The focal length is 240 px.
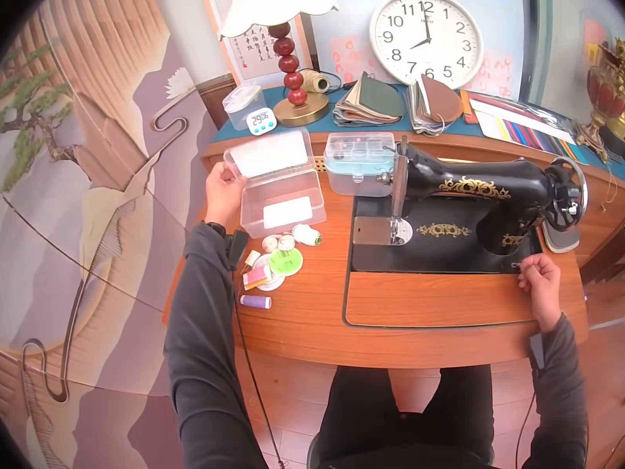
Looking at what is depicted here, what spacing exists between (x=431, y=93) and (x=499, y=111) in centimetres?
21.4

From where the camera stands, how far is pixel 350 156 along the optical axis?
432 millimetres

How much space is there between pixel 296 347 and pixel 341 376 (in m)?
0.247

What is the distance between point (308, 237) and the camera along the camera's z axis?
454mm

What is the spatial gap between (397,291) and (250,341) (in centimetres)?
27.1

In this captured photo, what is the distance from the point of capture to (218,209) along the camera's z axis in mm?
413

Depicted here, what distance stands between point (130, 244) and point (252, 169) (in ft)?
2.157

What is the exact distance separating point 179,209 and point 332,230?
2.707 ft

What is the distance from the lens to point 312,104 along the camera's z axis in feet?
1.814

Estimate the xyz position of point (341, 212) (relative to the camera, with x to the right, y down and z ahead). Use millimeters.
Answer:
(60, -45, 493)

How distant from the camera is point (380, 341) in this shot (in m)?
0.345

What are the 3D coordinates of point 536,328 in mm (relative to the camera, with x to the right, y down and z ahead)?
(402, 169, 268)

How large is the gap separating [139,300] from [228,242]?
711 mm

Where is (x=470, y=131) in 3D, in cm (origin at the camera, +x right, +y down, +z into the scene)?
(35.3, -23.8, 42.4)

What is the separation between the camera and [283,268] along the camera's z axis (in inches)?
17.31

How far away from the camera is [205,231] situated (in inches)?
14.38

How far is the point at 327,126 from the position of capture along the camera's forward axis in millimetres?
525

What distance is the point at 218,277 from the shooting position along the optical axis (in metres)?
0.352
